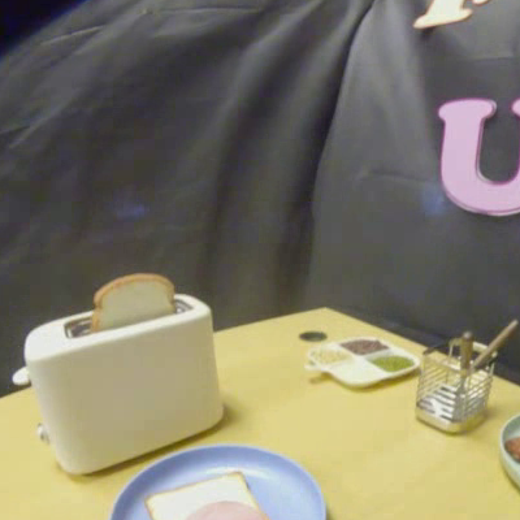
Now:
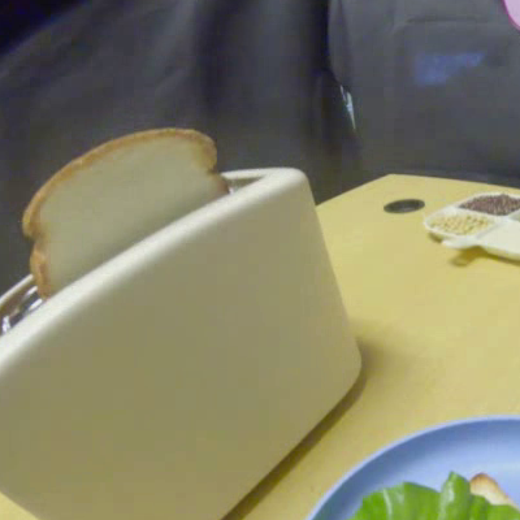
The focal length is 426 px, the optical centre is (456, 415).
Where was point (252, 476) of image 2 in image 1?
[143, 451]
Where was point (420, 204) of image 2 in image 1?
[323, 337]
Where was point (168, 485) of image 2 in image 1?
[106, 435]
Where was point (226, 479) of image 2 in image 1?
[131, 446]
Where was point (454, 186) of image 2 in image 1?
[356, 327]
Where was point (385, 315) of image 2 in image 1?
[252, 399]
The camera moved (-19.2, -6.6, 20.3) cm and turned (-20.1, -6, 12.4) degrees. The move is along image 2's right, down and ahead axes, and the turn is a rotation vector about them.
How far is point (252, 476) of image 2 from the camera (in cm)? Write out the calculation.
Match in image 1: (143, 451)
Lens distortion: too large to triangulate
Estimated depth ≈ 22.6 cm
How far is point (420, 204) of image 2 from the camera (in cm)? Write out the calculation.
Match in image 1: (323, 337)
Lens distortion: too large to triangulate
Estimated depth ≈ 52.8 cm
